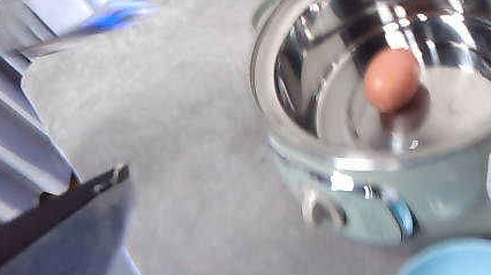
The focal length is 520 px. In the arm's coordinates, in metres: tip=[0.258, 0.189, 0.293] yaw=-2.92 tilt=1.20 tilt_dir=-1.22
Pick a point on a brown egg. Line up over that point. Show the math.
Brown egg: pixel (391, 82)
Spot straight below the gripper: below the picture
Offset right in the picture ≈ 0.005 m
Offset up in the picture ≈ 0.214 m
Picture right, in the arm's axes = (cos(yaw), sin(yaw)) = (cos(-2.92), sin(-2.92)) = (-0.976, -0.220)
Picture up, in the arm's axes = (-sin(yaw), cos(yaw)) = (0.220, -0.976)
Move = offset right × picture right + offset up × picture up = 0.005 × (-0.976, -0.220) + 0.214 × (0.220, -0.976) = (0.042, -0.210) m
New position = tip + move = (0.258, 0.189) + (0.042, -0.210) = (0.300, -0.021) m
Distance to move = √(0.042² + (-0.210)²) = 0.214 m
Lined up to begin with (within 0.02 m)? 0.214 ≥ 0.02, so no
